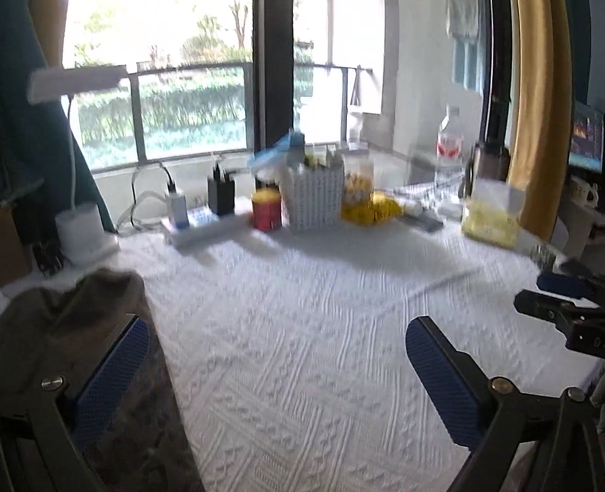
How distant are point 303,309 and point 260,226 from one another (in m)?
0.226

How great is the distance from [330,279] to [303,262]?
5.5 centimetres

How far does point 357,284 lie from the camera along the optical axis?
41.8 centimetres

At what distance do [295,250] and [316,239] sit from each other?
0.164 ft

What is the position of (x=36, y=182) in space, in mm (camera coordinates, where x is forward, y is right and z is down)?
(333, -410, -93)

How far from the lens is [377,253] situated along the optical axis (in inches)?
19.15

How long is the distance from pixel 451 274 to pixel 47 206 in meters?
0.682

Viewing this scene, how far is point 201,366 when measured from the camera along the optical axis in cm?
28.3

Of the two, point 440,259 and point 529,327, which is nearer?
point 529,327

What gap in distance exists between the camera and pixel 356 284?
16.47 inches

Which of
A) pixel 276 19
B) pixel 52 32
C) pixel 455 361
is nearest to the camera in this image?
pixel 455 361

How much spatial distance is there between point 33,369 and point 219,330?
0.735 feet

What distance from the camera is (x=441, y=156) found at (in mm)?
647

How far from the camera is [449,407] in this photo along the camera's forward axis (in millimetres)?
76

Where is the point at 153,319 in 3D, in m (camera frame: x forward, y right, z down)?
(0.335, -0.180, 0.092)

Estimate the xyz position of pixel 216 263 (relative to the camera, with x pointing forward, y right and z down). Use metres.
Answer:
(0.449, -0.130, 0.027)

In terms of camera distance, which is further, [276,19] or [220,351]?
[276,19]

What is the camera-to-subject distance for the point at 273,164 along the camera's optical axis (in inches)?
20.76

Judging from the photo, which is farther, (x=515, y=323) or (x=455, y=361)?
(x=515, y=323)

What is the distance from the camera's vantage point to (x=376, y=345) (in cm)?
31.9

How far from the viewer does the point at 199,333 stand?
1.060 feet

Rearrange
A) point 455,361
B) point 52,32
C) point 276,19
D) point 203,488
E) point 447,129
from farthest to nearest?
point 447,129 → point 276,19 → point 52,32 → point 203,488 → point 455,361

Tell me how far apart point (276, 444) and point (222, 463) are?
4.9 cm
